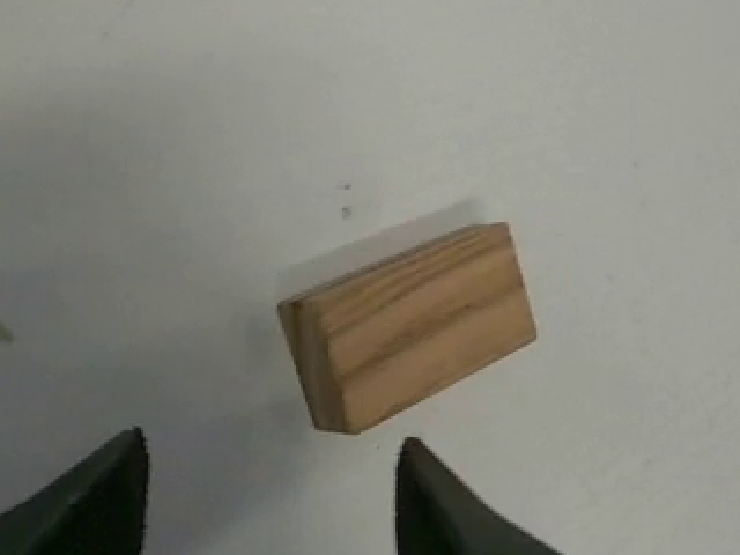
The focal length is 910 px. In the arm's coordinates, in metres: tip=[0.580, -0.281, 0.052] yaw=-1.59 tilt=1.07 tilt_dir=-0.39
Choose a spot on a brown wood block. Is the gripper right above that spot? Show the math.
Brown wood block: pixel (385, 336)
Going straight down, the gripper lands at: (172, 443)
Gap right in the picture ≈ 0.042 m
Gap up in the picture ≈ 0.023 m
Picture right, in the arm's axes = (cos(yaw), sin(yaw)) = (cos(-1.59), sin(-1.59)) = (-0.019, -1.000)
Picture up, in the arm's axes = (-sin(yaw), cos(yaw)) = (1.000, -0.019)
Move = gap right * picture right + gap up * picture up = 0.042 * (-0.019, -1.000) + 0.023 * (1.000, -0.019) = (0.022, -0.042) m
Goal = tip + move = (0.580, -0.281) + (0.022, -0.042) = (0.602, -0.323) m
Distance to move = sqrt(0.022^2 + (-0.042)^2) = 0.047 m
Lined up (within 0.02 m)? 0.047 >= 0.02, so no
